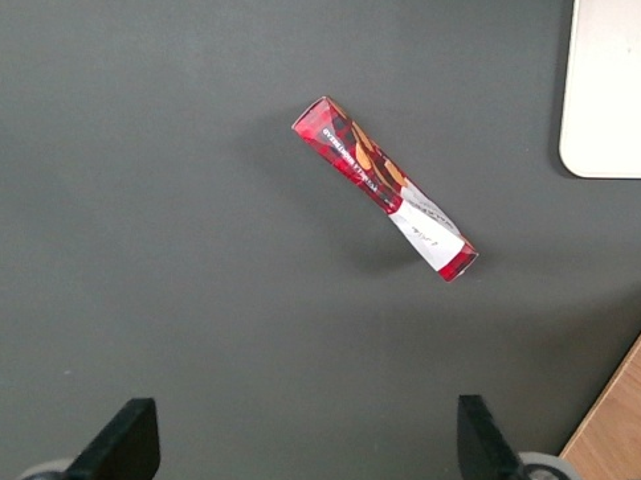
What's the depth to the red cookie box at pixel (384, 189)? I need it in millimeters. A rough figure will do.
~468 millimeters.

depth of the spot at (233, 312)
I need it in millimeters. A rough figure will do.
~613 millimeters.

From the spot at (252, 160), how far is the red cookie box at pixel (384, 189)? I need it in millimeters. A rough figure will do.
~173 millimeters.

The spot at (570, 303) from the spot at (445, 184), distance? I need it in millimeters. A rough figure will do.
~212 millimeters.

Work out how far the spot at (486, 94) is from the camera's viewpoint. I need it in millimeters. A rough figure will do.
~545 millimeters.

